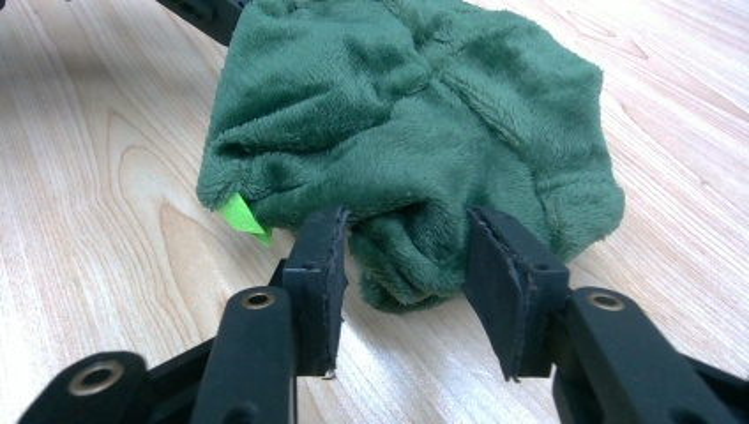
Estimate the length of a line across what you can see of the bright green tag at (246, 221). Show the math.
True span ≈ 2.0 cm
Edges: (226, 201), (267, 242)
Apparent span = √((267 − 226)² + (242 − 201)²) = 58 px
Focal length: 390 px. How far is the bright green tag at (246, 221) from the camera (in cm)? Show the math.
Distance from the camera = focal length × true span ÷ apparent span = 390 × 2.0 ÷ 58 = 13.4 cm
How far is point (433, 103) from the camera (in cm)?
13.7
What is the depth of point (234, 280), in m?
0.154
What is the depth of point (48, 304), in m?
0.147
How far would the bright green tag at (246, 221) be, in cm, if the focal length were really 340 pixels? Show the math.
Distance from the camera = focal length × true span ÷ apparent span = 340 × 2.0 ÷ 58 = 11.7 cm
